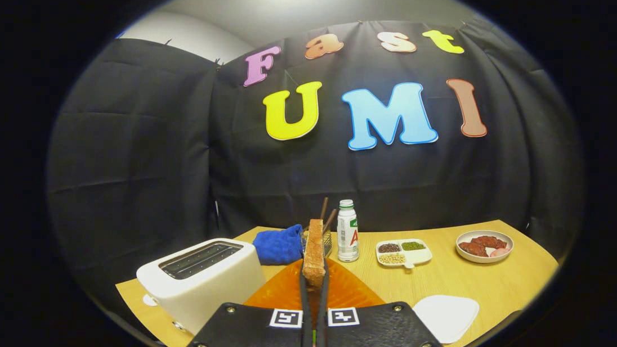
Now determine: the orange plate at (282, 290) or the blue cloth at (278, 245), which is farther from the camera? My answer is the blue cloth.
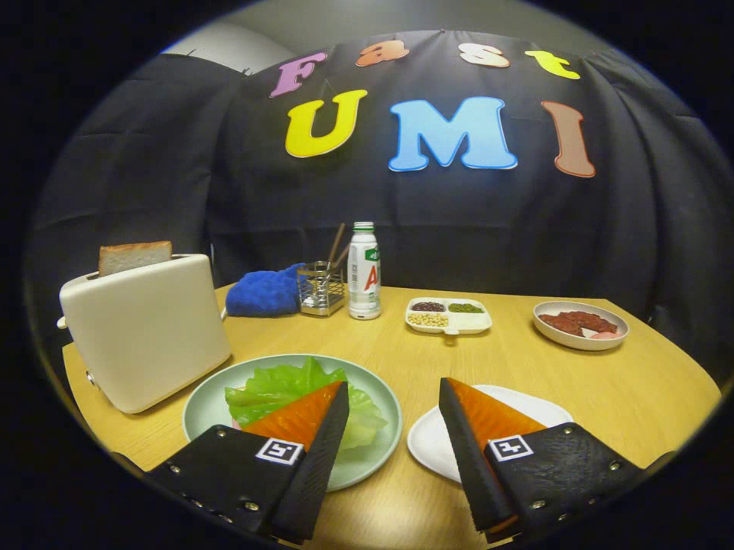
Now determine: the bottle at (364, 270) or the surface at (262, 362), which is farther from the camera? My answer is the bottle at (364, 270).
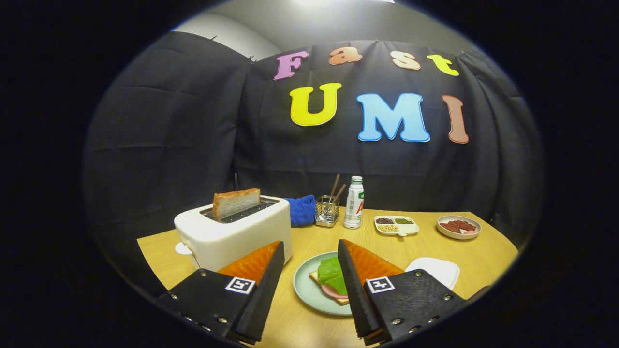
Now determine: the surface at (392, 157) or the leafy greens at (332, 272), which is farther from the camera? My answer is the surface at (392, 157).
